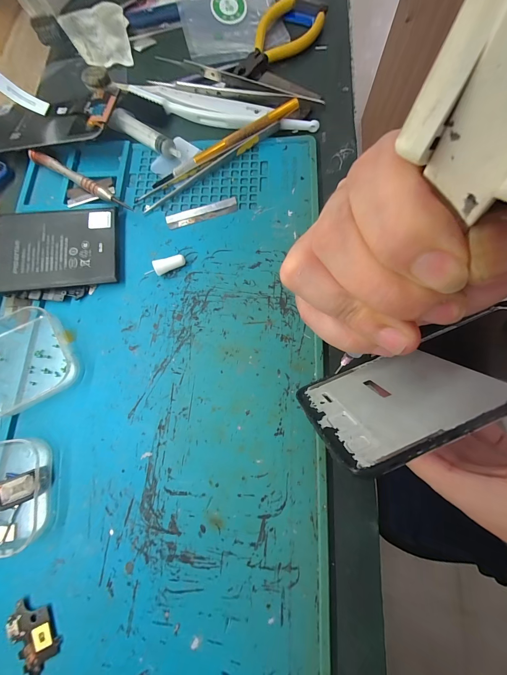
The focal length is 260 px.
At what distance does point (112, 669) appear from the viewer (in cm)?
14.3

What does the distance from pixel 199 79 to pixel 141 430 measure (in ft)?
0.995

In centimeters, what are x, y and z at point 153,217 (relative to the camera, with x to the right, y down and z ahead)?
(-8.1, -9.7, 21.4)

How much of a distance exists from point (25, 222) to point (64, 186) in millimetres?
48

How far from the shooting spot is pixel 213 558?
15.5 cm

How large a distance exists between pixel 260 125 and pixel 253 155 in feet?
0.067

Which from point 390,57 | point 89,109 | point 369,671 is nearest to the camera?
point 369,671

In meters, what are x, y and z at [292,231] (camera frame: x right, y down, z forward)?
(0.030, -0.081, 0.202)

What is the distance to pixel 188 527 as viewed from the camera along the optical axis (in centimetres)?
15.9

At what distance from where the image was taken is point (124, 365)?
186 millimetres

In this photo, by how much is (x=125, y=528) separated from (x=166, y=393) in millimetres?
83

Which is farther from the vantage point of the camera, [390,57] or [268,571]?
[390,57]

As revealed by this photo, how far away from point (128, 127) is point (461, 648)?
1350 mm

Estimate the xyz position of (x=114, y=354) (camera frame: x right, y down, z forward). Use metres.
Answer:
(-0.099, 0.012, 0.188)

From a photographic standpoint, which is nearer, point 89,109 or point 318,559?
point 318,559

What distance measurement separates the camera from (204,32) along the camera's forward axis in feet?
0.817

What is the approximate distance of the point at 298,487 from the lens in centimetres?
16.1

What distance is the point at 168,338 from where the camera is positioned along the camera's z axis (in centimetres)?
18.9

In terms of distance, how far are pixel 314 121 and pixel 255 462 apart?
0.265 metres

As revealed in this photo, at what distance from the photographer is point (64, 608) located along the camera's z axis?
0.152 meters

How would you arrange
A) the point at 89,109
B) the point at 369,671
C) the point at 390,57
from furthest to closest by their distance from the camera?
the point at 390,57 > the point at 89,109 > the point at 369,671

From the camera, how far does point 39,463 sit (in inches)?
6.65

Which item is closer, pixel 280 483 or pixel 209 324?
pixel 280 483
